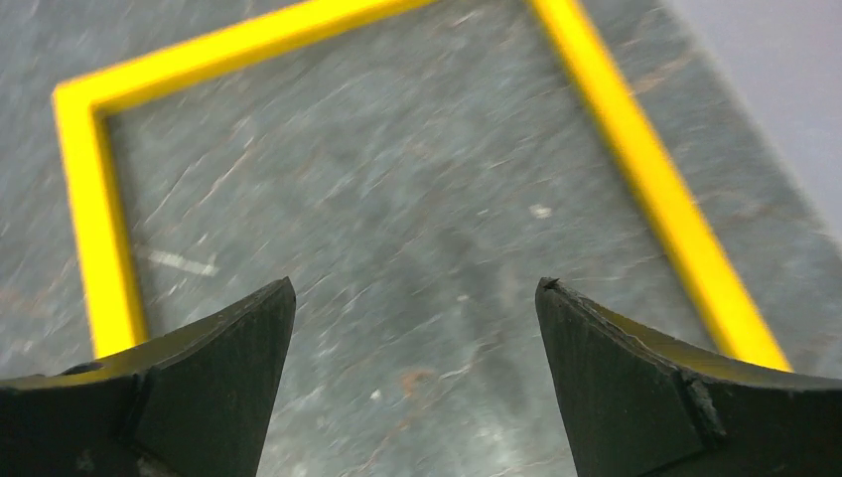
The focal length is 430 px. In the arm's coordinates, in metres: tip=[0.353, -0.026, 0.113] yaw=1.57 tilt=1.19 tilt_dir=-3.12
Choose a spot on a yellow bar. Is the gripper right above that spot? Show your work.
Yellow bar: pixel (741, 333)
Going straight down, the gripper lands at: (424, 322)
Error right in the image ≈ 0.170 m
Error up in the image ≈ -0.008 m
Image right, in the arm's axes = (cos(yaw), sin(yaw)) = (cos(1.57), sin(1.57)) = (0.001, 1.000)
Image up, in the arm's axes = (-sin(yaw), cos(yaw)) = (-1.000, 0.001)
Move = error right * image right + error up * image up = 0.170 * (0.001, 1.000) + (-0.008) * (-1.000, 0.001) = (0.008, 0.170) m
Goal = tip + move = (0.353, -0.026) + (0.008, 0.170) = (0.361, 0.144) m
Length of the move = sqrt(0.008^2 + 0.170^2) = 0.170 m
Lined up (within 0.02 m)? 0.170 >= 0.02, so no
